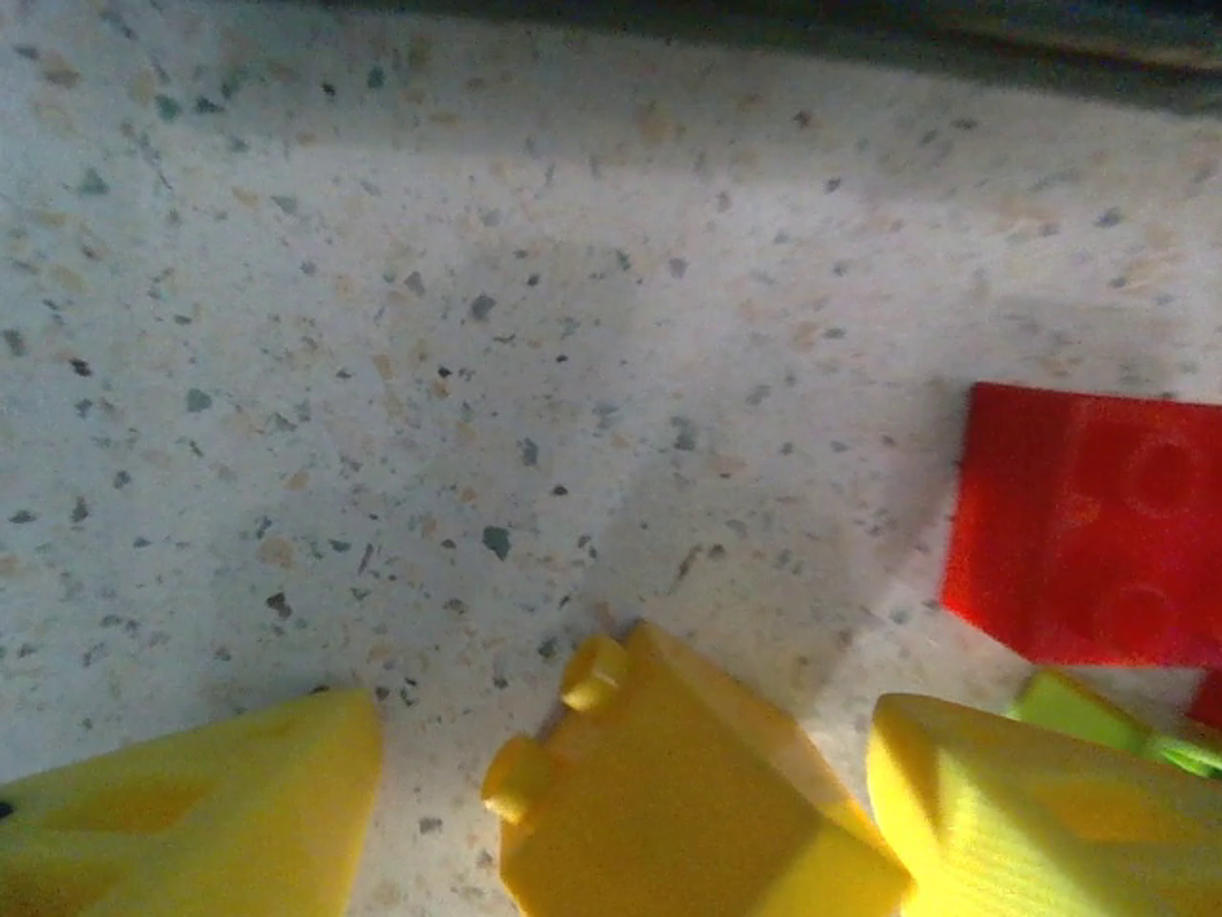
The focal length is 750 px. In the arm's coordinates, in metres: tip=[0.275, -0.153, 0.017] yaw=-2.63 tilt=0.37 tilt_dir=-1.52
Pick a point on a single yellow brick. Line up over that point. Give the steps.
Single yellow brick: at (688, 824)
Spot straight below the gripper: (620, 730)
Offset right in the image ≈ 0.004 m
Offset up in the image ≈ -0.002 m
Image right, in the arm's axes = (cos(yaw), sin(yaw)) = (cos(-2.63), sin(-2.63)) = (-0.872, -0.490)
Image up, in the arm's axes = (-sin(yaw), cos(yaw)) = (0.490, -0.872)
Move = offset right × image right + offset up × image up = 0.004 × (-0.872, -0.490) + (-0.002) × (0.490, -0.872) = (-0.004, 0.000) m
Goal = tip + move = (0.275, -0.153) + (-0.004, 0.000) = (0.271, -0.153) m
Length of the move = √((-0.004)² + 0.000²) = 0.004 m
Lined up already (within 0.02 m)? 0.004 < 0.02, so yes
